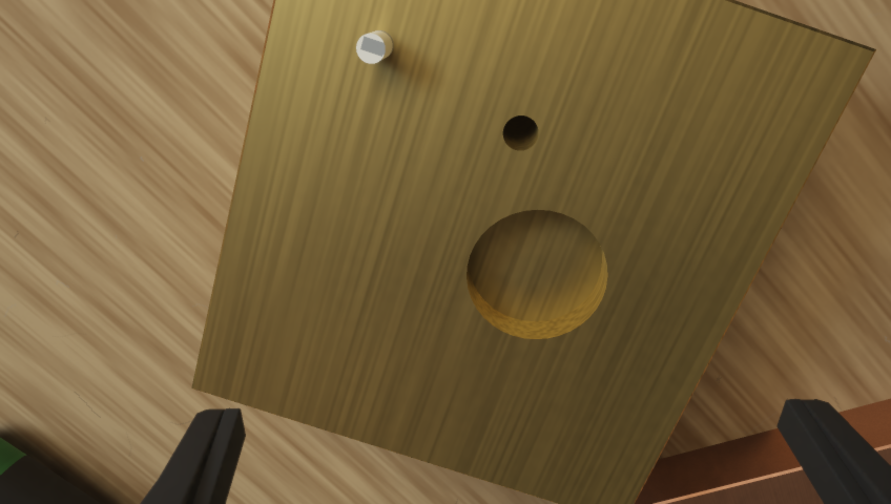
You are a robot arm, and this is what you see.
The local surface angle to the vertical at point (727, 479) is 1 deg.
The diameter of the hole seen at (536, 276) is 0.025 m.
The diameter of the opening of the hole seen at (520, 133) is 0.006 m.
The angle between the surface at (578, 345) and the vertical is 90 deg.
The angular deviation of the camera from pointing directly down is 21 deg.
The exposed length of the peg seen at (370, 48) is 0.009 m.
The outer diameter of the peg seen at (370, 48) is 0.004 m.
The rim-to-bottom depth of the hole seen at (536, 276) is 0.008 m.
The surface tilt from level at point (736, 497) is 0 deg.
